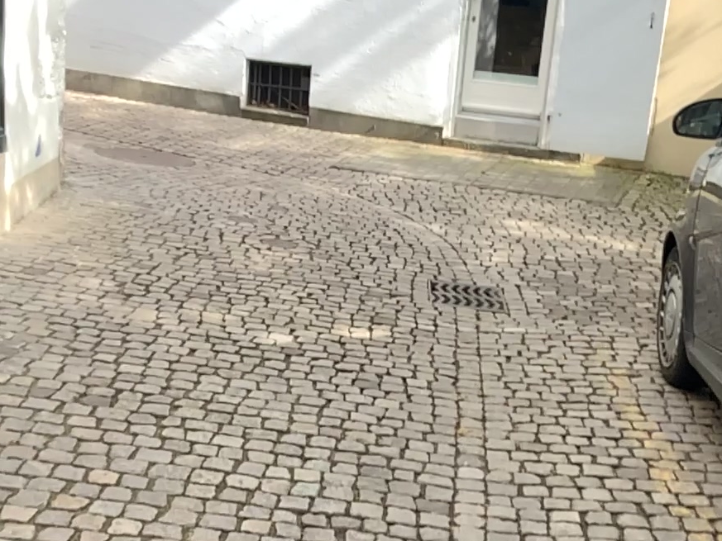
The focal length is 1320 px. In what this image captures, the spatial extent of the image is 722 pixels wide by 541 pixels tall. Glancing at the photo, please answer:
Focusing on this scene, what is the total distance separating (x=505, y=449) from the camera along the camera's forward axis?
4288 mm

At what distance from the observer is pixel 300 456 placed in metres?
4.03

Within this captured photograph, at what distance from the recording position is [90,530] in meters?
3.29

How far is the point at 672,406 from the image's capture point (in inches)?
190

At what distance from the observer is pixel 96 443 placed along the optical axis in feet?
12.8
